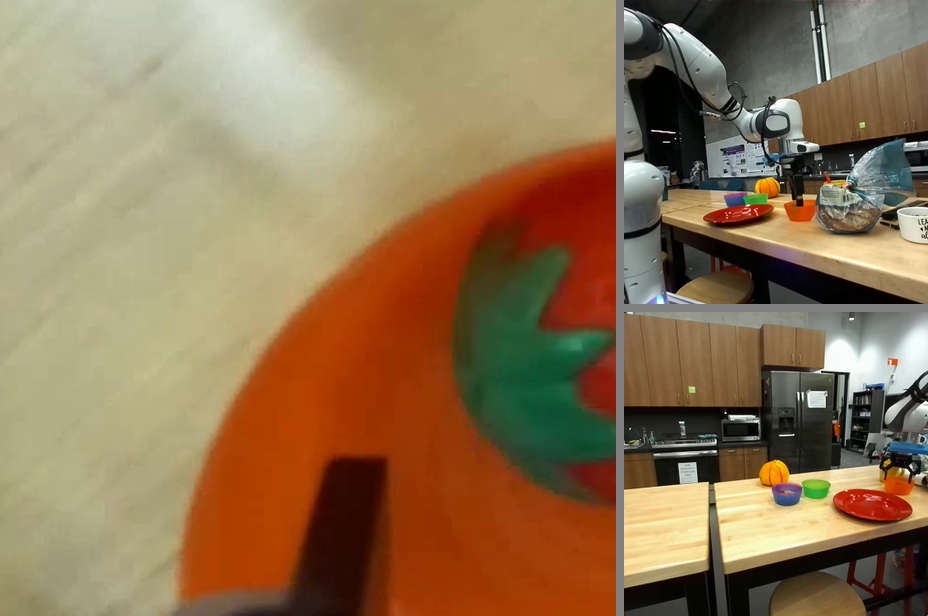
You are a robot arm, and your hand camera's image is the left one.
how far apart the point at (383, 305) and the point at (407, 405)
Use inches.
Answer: 0.6 inches
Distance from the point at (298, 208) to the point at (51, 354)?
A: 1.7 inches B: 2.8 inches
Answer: A
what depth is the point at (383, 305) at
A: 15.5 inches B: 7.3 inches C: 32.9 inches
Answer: B
